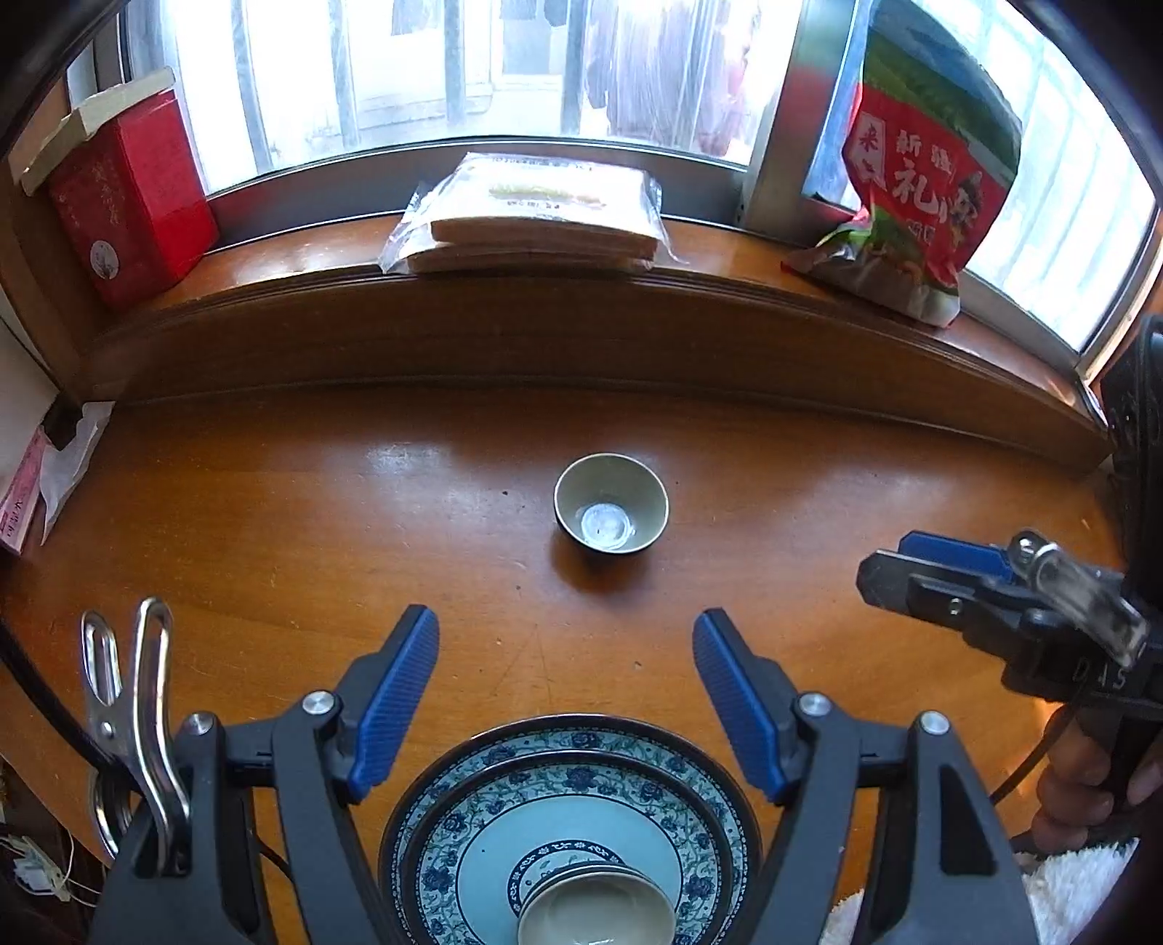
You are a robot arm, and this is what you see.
> Is the bowl @ 611,503 small enough across to fit a 3 centimeters opening?
Nope.
> Which is farther from the spot the photo was taken from, the wooden sill @ 244,320 or the plastic-wrapped packet @ 502,208?
The wooden sill sits farther back.
